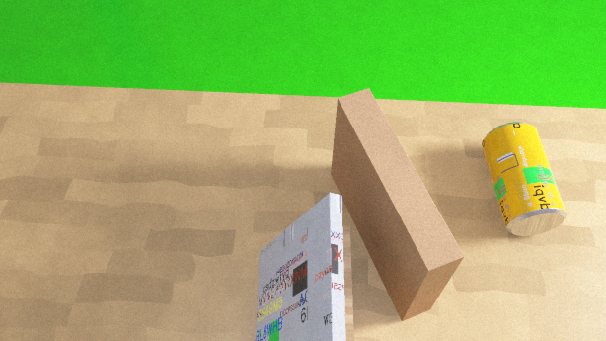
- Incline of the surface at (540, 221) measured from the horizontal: 90°
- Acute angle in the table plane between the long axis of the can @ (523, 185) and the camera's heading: 6°
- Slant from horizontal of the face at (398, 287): 90°
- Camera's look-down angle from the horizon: 59°
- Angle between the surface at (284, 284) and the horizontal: 62°
